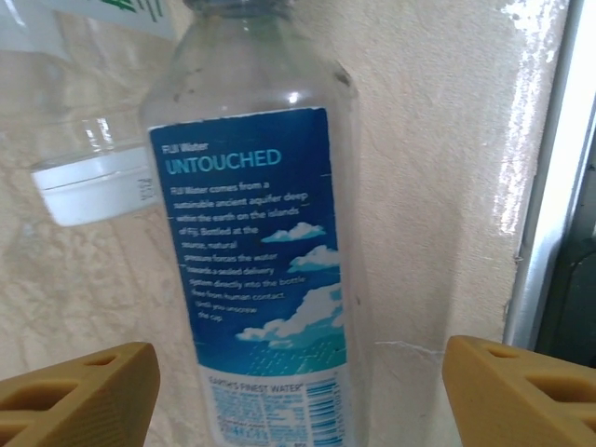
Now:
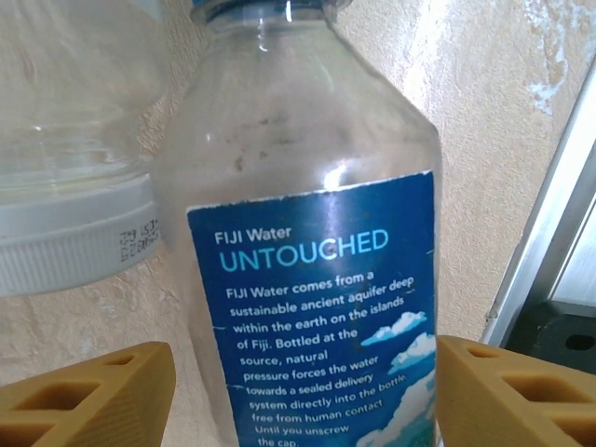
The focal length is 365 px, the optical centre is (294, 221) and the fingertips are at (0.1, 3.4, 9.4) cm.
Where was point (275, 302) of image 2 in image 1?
[199, 199]
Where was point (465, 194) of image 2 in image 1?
[457, 131]
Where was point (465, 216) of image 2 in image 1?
[463, 154]
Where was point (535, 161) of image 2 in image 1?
[532, 84]
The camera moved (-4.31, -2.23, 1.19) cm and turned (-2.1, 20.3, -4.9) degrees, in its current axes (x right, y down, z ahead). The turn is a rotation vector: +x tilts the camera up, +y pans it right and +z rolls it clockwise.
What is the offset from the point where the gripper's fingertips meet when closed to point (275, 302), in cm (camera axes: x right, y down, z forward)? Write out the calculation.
In image 1: (199, 199)
Lens distortion: small
Corrected for the turn = (199, 199) rotated by (2.1, -20.3, 4.9) degrees = (42, 164)
Shift in x = 42 - 275 = -233 px
Pixels from centre = 42 - 294 = -252 px
Depth = (focal length · move right - pixels from centre · move ahead) / shift = (365 · (-4.31) - (-252) · 1.19) / (-233) = (-1573.15 - (-299.88)) / (-233) = -1273.27 / (-233) = 5.5 cm
Right of the camera = (x - centre x) · depth / focal length = (275 - 294) · 5.5 / 365 = -0.3 cm
Down from the camera = (y - centre y) · depth / focal length = (302 - 221) · 5.5 / 365 = 1.2 cm
Offset = (right, down, depth) - fingertips = (-0.3, 1.2, 5.5) - (0.1, 3.4, 9.4) = (-0.4, -2.2, -3.9) cm
Would closing now pinch that exact spot? no
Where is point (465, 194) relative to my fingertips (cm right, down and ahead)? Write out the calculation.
In image 1: (457, 131)
Lens distortion: small
Corrected for the turn = (457, 131) rotated by (2.1, -20.3, 4.9) degrees = (326, 133)
Shift in x = 326 - 465 = -139 px
Pixels from centre = 326 - 294 = 32 px
Depth = (focal length · move right - pixels from centre · move ahead) / shift = (365 · (-4.31) - 32 · 1.19) / (-139) = (-1573.15 - 38.08) / (-139) = -1611.23 / (-139) = 11.6 cm
Right of the camera = (x - centre x) · depth / focal length = (465 - 294) · 11.6 / 365 = 5.4 cm
Down from the camera = (y - centre y) · depth / focal length = (194 - 221) · 11.6 / 365 = -0.9 cm
Offset = (right, down, depth) - fingertips = (5.4, -0.9, 11.6) - (0.1, 3.4, 9.4) = (5.3, -4.3, 2.2) cm
Would closing now pinch that exact spot? no
